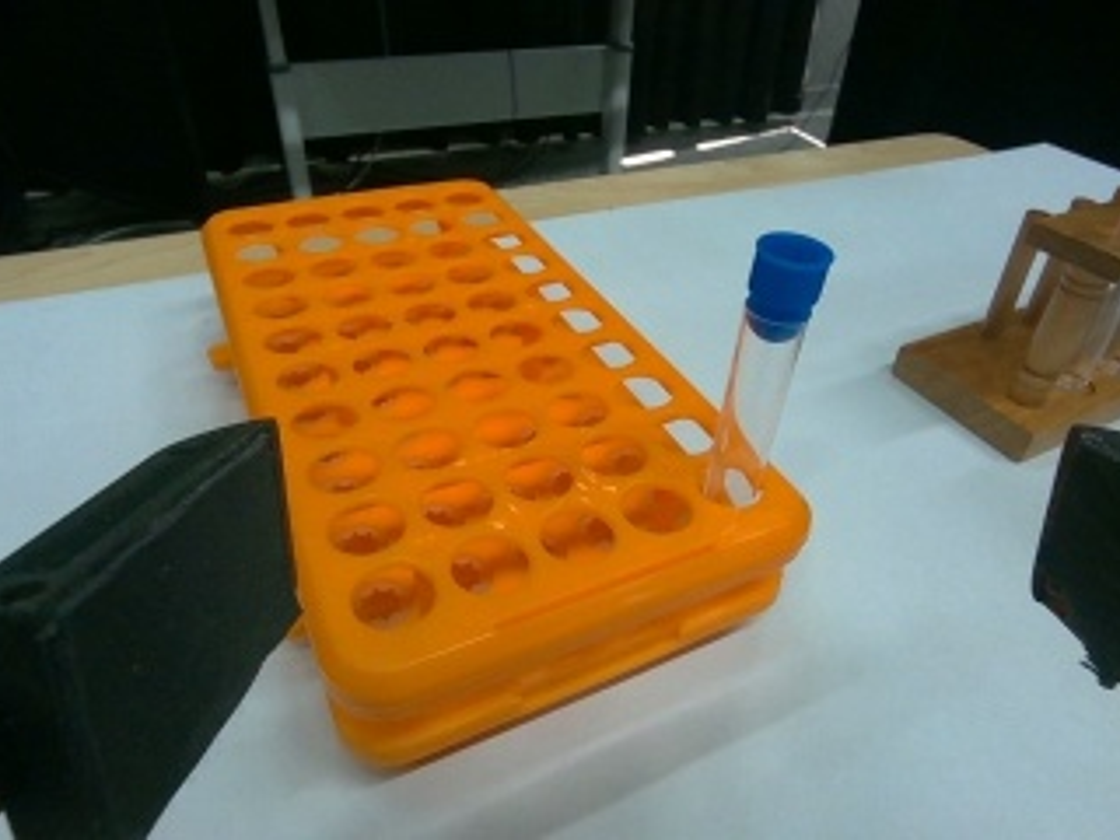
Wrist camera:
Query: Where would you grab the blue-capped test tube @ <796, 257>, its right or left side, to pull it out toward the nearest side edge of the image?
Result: right
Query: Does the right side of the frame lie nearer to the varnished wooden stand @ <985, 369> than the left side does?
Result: yes
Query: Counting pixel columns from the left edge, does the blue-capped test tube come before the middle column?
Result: no
